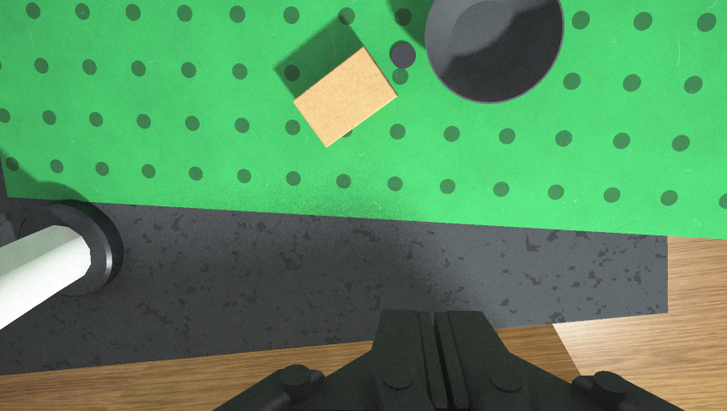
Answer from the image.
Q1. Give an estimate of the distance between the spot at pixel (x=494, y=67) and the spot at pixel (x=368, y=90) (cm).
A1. 10

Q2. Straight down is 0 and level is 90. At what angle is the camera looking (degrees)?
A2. 17

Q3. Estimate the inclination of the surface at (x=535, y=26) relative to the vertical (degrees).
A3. 41

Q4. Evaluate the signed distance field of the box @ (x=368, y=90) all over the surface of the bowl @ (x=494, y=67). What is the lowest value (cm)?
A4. 3

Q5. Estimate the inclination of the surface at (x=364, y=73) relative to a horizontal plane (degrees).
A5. 0

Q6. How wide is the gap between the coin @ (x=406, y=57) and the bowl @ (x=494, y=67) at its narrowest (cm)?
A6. 2

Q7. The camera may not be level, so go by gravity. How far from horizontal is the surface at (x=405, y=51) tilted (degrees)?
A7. 0

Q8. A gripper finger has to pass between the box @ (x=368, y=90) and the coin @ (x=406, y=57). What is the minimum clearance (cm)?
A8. 1

